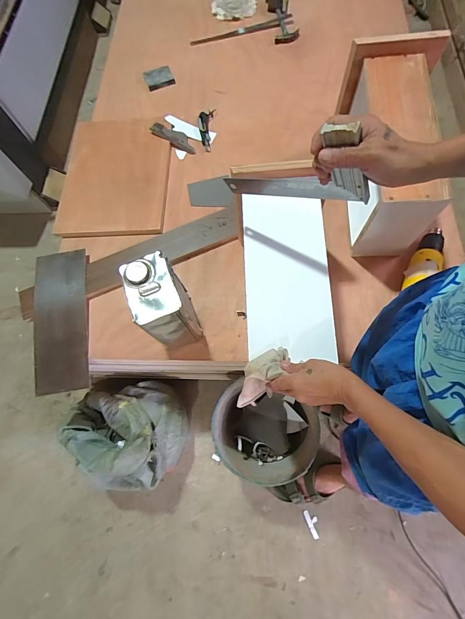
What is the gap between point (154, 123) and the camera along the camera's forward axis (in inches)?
43.56

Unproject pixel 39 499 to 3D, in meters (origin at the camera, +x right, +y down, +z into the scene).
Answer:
(-0.686, 0.674, 1.118)

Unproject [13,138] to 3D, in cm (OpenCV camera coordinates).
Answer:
(-92.7, -72.3, 133.1)

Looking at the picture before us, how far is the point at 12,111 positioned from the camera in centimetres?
132.3

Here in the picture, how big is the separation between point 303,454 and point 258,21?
1707mm

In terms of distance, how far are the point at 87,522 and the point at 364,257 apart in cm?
125.3

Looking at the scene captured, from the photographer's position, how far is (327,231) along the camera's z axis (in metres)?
0.96

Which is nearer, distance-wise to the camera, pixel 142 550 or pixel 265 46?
pixel 142 550

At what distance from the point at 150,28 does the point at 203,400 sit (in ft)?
5.08

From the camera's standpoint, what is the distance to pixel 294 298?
60.2 cm

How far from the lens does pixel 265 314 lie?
0.60m

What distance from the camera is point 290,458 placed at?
3.457 feet

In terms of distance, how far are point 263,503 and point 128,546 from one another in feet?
1.54

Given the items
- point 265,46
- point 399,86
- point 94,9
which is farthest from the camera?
point 94,9

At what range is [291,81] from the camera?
119.0 centimetres

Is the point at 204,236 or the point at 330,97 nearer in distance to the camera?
the point at 204,236

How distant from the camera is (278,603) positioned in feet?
3.24

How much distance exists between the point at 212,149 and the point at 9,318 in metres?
1.15

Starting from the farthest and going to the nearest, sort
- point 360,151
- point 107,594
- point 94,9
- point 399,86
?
point 94,9, point 107,594, point 399,86, point 360,151

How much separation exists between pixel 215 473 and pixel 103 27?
2679 millimetres

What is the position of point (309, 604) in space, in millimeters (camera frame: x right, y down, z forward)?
(242, 925, 988)

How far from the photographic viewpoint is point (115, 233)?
3.267 ft

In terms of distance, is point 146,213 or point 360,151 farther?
point 146,213
